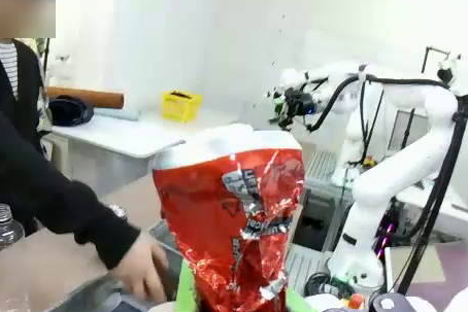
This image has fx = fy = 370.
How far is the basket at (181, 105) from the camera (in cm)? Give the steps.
Actual size: about 28.1 cm
Edge pixels: (161, 103), (198, 109)
Apparent size = sqrt((198 - 161)^2 + (109 - 103)^2) = 37 px
Distance from the camera = focal length * actual size / apparent size = 370 * 28.1 / 37 = 281.0 cm
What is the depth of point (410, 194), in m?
2.203
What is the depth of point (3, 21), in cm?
70.0
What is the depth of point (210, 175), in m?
0.114
